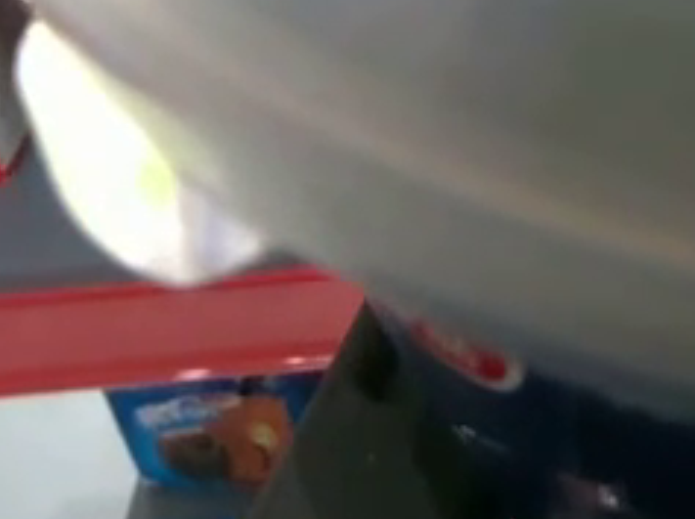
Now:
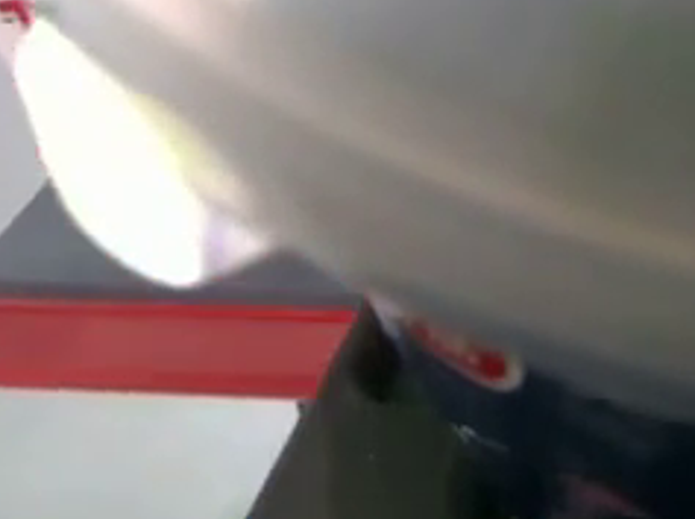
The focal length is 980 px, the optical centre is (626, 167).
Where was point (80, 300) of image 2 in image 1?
out of view
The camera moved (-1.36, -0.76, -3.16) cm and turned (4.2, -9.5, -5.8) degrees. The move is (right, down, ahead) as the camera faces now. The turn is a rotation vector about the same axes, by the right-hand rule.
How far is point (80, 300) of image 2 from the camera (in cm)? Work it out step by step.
Same point in image 1: out of view, so can't triangulate
Estimated depth ~ 40.1 cm
